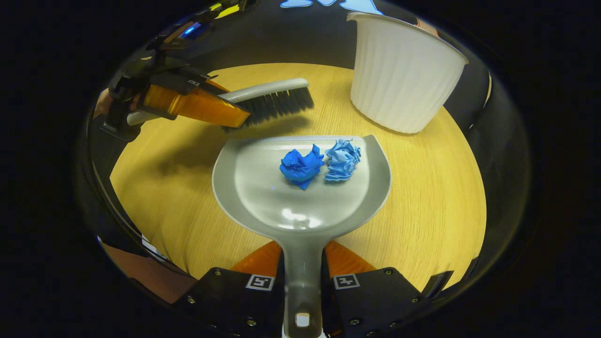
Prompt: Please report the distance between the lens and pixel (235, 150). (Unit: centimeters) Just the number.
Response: 19.2

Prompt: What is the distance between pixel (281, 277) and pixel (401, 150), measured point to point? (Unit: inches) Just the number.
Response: 10.3

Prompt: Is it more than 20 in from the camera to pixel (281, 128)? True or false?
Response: False.

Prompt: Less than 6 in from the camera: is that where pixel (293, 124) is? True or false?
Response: False.

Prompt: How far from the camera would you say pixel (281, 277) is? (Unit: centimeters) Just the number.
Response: 7.4

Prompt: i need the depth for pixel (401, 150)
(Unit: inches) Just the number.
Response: 8.5

